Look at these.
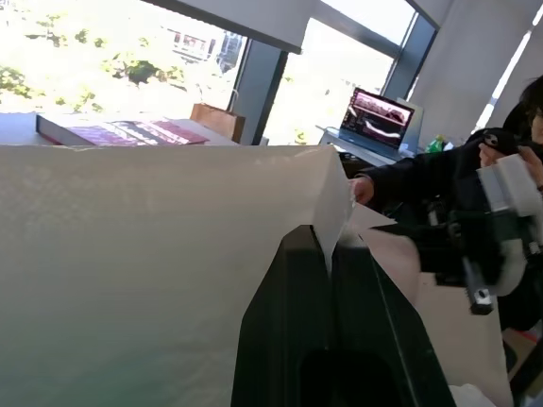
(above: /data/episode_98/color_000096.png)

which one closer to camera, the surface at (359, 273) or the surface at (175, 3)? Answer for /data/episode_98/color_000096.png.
surface at (359, 273)
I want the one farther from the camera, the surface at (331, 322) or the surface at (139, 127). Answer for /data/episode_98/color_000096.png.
surface at (139, 127)
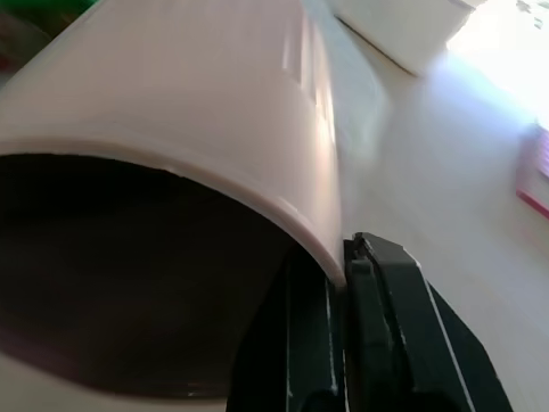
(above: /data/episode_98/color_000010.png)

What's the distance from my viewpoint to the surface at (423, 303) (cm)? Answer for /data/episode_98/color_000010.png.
6
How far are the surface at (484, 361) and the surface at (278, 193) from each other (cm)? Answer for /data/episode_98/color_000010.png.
4
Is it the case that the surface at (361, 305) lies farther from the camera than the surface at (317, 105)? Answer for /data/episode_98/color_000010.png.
no
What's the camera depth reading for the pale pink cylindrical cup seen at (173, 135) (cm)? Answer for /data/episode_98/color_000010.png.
6
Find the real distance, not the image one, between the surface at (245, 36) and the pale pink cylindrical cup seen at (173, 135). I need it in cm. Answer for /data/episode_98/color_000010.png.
4
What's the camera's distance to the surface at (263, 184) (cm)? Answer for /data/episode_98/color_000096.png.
11
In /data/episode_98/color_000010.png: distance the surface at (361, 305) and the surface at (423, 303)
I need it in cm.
1
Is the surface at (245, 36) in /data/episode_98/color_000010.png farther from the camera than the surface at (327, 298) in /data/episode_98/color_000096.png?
yes
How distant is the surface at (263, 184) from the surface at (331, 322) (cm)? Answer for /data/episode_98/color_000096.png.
6
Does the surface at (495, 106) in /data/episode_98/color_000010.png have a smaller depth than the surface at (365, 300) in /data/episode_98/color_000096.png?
no
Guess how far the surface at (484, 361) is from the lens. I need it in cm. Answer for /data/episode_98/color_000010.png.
6
